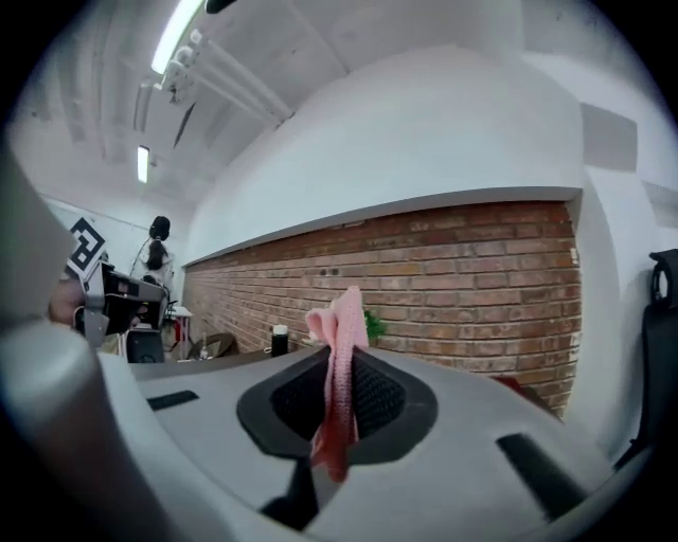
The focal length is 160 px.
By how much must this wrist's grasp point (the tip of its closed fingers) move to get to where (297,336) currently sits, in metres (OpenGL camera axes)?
(-0.229, -0.332, -0.701)

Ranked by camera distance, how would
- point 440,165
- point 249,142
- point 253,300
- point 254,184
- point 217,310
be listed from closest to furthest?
1. point 440,165
2. point 253,300
3. point 254,184
4. point 217,310
5. point 249,142

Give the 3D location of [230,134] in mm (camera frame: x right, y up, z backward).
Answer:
(-1561, 1847, -1607)

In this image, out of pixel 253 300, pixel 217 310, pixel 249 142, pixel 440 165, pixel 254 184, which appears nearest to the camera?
pixel 440 165

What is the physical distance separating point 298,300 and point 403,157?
2.785 ft

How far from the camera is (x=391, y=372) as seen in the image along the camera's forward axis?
2.65 inches

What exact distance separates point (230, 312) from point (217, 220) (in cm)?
116.1

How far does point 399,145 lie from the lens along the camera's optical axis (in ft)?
1.830

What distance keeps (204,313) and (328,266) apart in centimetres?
203.6

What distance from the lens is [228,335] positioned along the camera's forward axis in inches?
45.49

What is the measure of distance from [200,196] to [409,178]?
182.16 inches

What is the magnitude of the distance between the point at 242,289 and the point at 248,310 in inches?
8.43

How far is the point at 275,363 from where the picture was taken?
2.89 inches

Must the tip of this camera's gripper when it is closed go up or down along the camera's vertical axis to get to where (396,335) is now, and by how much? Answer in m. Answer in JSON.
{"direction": "down", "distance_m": 0.215}

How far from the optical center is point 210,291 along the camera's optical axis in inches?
65.56

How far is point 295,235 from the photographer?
0.977 m

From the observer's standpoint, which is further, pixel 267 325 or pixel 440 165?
pixel 267 325

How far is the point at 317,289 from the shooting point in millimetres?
802

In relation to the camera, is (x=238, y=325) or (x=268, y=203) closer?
(x=268, y=203)

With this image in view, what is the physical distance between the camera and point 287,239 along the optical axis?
100.3cm

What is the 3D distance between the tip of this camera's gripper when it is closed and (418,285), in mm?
548

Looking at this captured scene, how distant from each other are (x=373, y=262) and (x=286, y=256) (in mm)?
569

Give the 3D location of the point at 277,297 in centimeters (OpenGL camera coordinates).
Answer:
(-39.9, -20.6, -95.0)

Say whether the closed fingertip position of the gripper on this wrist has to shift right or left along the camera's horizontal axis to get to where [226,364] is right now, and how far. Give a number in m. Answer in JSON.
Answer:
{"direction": "left", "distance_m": 0.468}

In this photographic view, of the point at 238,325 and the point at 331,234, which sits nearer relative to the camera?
the point at 331,234

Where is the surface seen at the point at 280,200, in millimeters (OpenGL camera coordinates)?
(-376, 402, -919)

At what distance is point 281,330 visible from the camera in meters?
0.726
